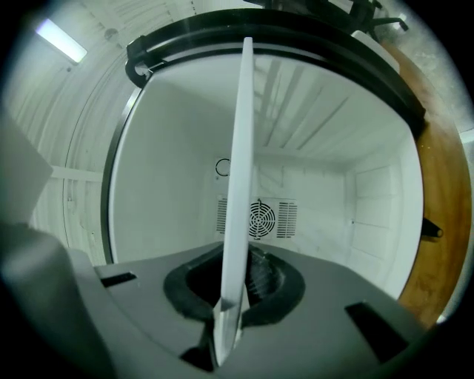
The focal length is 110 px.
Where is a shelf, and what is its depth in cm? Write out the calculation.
Pixel: (241, 163)
Edges: (228, 201), (250, 203)
Apparent size = √((250 - 228)² + (203 - 201)²) = 22 px
Real size ≈ 1.4 cm
Distance from the camera = focal length · real size / apparent size = 110 · 1.4 / 22 = 7.0 cm
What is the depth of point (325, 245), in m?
0.242
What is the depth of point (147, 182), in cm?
12.3
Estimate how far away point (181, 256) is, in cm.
7.1
